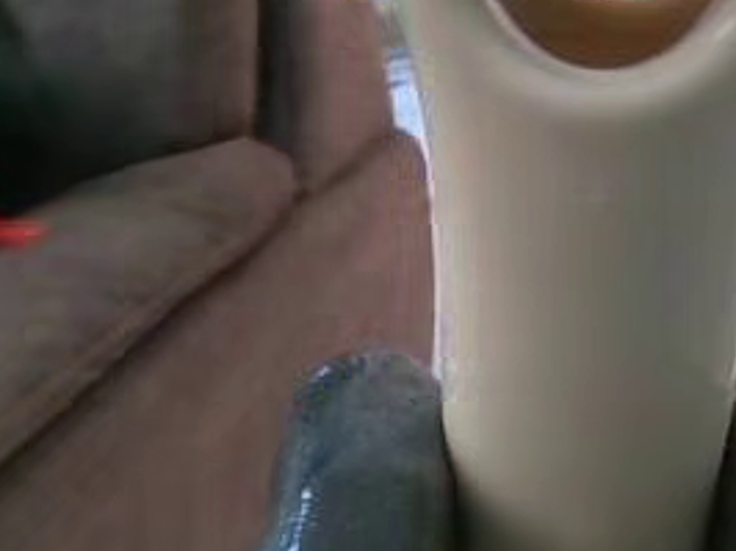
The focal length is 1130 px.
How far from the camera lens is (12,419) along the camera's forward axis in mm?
787

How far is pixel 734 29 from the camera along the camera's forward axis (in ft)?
0.197

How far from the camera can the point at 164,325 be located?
87.2 cm

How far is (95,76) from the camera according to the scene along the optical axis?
94.0cm

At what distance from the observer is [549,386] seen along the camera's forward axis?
71 millimetres

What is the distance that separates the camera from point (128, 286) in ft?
2.781

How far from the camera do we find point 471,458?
0.076 metres

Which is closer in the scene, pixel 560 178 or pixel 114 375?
pixel 560 178

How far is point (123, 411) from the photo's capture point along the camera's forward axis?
84.4cm

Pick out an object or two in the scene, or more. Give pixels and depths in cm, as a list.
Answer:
- broom handle [604, 245]: 6.5 cm

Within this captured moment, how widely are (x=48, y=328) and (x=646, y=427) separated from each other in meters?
0.781

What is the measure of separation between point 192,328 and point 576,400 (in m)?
0.831

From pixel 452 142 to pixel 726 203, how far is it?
0.64 inches

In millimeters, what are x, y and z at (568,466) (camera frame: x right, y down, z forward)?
(13, 12, 73)

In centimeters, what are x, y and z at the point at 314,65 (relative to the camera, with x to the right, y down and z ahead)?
(-4.6, -18.7, 103.9)

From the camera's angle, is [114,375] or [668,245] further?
[114,375]

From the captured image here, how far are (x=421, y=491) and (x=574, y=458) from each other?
0.033ft
